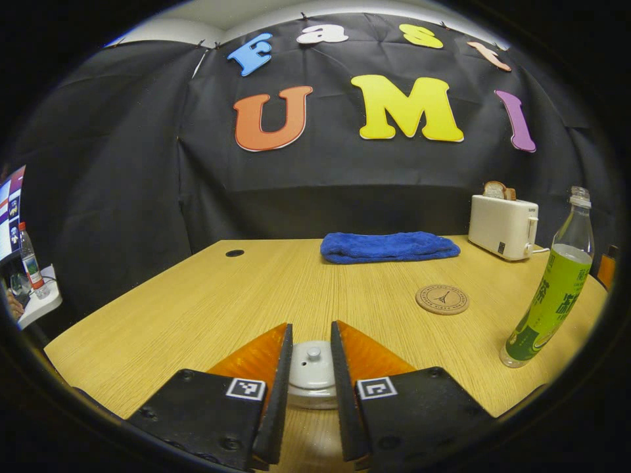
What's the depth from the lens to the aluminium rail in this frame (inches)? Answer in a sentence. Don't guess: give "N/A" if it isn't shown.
N/A
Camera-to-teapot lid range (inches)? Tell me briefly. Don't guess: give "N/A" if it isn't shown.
Somewhere near 4.3 inches.
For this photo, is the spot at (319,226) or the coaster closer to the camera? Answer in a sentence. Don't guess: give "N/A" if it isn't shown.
The coaster is closer.
